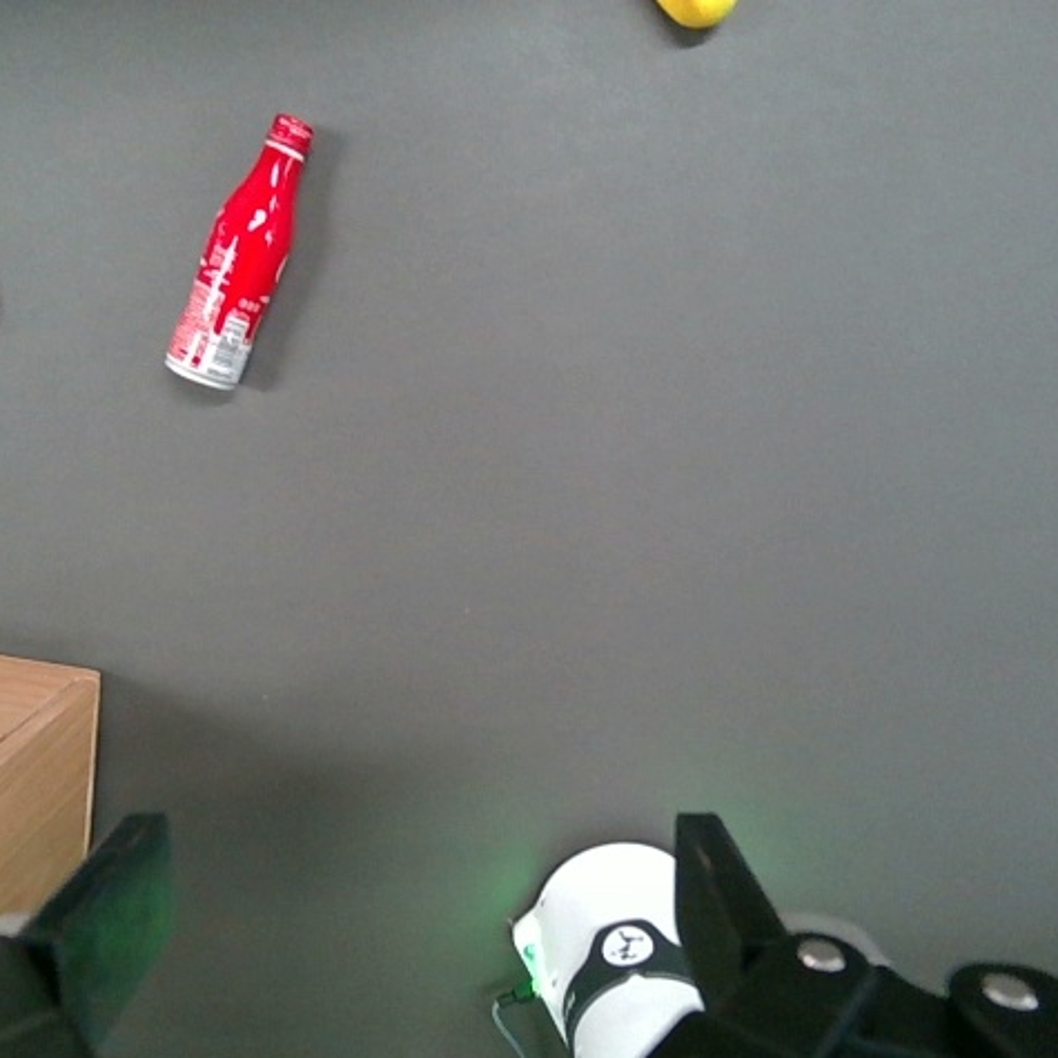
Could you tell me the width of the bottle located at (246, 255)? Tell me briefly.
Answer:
About 53 mm across.
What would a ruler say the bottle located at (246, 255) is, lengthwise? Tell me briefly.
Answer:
Around 189 mm long.
